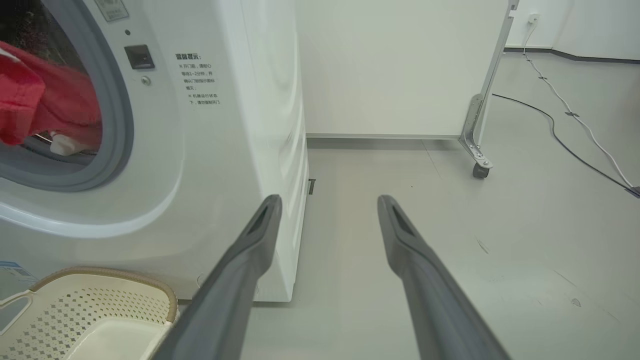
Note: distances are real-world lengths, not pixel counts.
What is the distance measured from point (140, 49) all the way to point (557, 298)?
0.82 metres

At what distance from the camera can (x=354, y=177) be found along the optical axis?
87.0cm

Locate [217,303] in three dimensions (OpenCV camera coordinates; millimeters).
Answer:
(-26, 28, 64)

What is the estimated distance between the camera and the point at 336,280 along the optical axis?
564mm

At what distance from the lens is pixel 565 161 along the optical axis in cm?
88.6

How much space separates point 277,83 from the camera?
391 millimetres

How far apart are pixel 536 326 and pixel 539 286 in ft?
0.35

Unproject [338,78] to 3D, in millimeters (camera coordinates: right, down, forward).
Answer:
(66, -392, 797)

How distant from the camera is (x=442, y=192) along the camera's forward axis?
0.78 meters

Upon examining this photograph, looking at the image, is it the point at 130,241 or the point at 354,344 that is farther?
the point at 354,344

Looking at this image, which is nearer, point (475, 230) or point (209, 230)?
point (209, 230)

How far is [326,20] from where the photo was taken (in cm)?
69.5

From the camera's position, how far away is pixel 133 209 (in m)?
0.35

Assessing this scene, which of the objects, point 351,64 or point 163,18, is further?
point 351,64

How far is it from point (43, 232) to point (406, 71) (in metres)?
0.94

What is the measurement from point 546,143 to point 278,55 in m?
1.20

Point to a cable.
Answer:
[571, 113]

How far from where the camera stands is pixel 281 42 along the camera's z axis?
411mm
